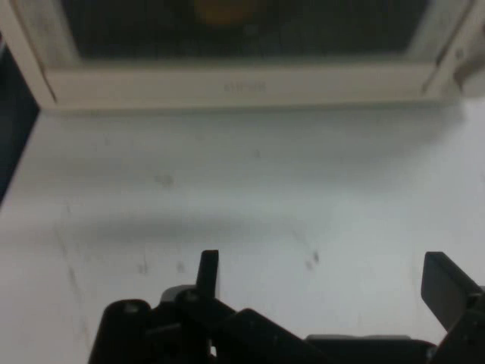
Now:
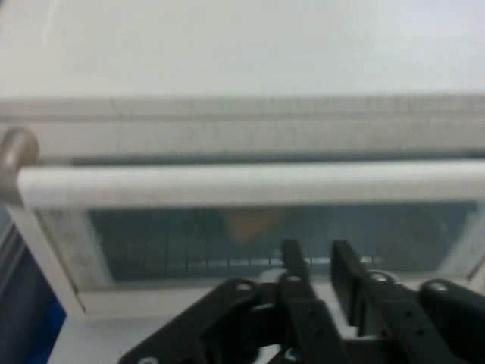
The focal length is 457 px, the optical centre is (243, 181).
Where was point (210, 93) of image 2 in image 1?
out of view
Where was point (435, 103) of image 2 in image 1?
out of view
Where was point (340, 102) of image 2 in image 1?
out of view
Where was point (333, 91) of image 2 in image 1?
out of view
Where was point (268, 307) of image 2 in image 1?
moved
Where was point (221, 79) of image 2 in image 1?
out of view
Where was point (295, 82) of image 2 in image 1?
out of view
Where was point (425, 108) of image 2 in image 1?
out of view
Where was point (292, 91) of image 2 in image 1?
out of view
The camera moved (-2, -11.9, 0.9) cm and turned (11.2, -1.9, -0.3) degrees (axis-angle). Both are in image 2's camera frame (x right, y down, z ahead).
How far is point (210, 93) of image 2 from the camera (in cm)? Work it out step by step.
Same point in image 1: out of view, so can't triangulate
Estimated depth ≈ 29.0 cm
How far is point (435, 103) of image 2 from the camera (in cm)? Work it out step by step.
Same point in image 1: out of view, so can't triangulate
Estimated depth ≈ 30.0 cm
